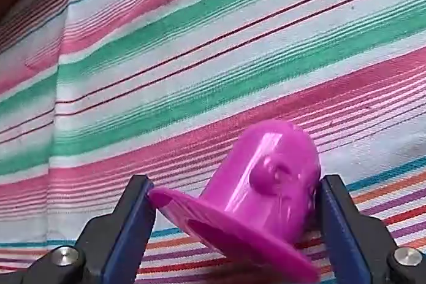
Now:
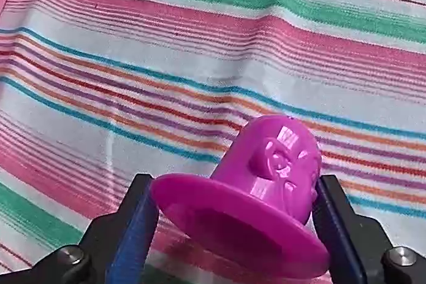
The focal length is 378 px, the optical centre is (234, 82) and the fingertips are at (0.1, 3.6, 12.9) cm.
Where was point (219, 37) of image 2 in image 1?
[34, 199]
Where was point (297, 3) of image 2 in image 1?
[65, 145]
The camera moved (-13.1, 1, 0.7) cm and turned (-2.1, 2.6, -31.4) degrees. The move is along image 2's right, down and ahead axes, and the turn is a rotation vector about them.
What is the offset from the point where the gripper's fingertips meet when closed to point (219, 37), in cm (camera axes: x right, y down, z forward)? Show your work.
Match in image 1: (34, 199)
Lens distortion: too large to triangulate
Depth by eye: about 17.4 cm
Right of the camera = (x - centre x) * depth / focal length = (219 - 234) * 17.4 / 378 = -0.7 cm
Down from the camera = (y - centre y) * depth / focal length = (37 - 82) * 17.4 / 378 = -2.1 cm
From the fingertips = (right, down, depth) - fingertips = (-0.7, -2.1, 17.4) - (0.1, 3.6, 12.9) = (-0.8, -5.7, 4.5) cm
Between the fingers? no
